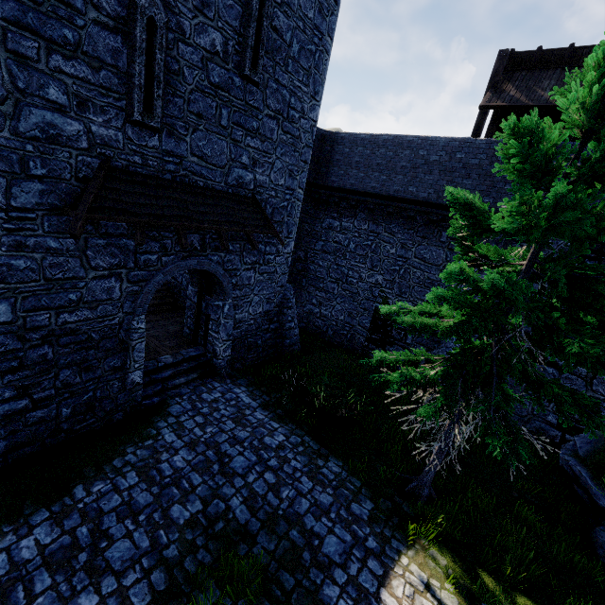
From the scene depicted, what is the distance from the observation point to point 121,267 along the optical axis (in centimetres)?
743

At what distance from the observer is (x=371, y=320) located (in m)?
15.8

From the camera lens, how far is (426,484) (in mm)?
7453

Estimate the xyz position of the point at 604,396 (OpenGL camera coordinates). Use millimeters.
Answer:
(10881, -3389, -10898)

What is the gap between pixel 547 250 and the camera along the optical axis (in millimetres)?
11305

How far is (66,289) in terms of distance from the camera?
667 cm

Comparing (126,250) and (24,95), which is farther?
(126,250)

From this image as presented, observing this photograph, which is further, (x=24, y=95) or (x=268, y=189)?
(x=268, y=189)

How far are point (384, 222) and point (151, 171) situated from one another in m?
10.5

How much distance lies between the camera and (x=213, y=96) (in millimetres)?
7828

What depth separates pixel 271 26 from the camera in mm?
8492

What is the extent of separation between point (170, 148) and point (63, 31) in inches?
99.1

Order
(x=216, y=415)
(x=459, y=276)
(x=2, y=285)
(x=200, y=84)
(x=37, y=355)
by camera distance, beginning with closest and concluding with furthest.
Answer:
(x=459, y=276), (x=2, y=285), (x=37, y=355), (x=200, y=84), (x=216, y=415)

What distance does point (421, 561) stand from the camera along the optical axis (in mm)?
6168

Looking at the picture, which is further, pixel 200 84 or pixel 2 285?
pixel 200 84

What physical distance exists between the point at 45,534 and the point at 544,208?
971 centimetres

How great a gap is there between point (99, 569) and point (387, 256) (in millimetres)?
14086

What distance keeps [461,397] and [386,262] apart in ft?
33.1

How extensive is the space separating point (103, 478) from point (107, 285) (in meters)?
4.26

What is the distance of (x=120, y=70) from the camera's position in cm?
613

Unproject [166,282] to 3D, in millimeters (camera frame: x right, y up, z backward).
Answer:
(-6821, 1022, -15211)

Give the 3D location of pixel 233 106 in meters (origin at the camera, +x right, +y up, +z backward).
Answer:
(-1.90, 5.44, -8.38)

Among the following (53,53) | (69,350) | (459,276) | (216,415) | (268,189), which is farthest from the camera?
(268,189)
